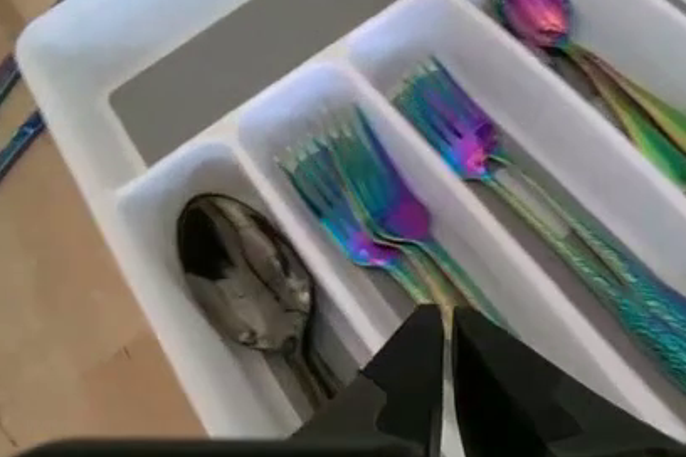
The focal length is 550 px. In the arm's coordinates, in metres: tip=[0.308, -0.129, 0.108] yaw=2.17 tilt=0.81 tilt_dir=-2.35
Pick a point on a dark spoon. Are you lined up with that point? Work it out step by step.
Dark spoon: pixel (249, 279)
Where the gripper would land if lowered straight down: (481, 406)
Gap right in the image ≈ -0.085 m
Gap up in the image ≈ 0.045 m
Image right, in the arm's axes = (cos(yaw), sin(yaw)) = (cos(2.17), sin(2.17)) = (-0.564, 0.826)
Image up, in the arm's axes = (-sin(yaw), cos(yaw)) = (-0.826, -0.564)
Move = gap right × image right + gap up × image up = -0.085 × (-0.564, 0.826) + 0.045 × (-0.826, -0.564) = (0.011, -0.096) m
Target = tip + move = (0.308, -0.129) + (0.011, -0.096) = (0.319, -0.225) m
Length of the move = √(0.011² + (-0.096)²) = 0.097 m
Lined up (within 0.02 m)? 0.097 ≥ 0.02, so no
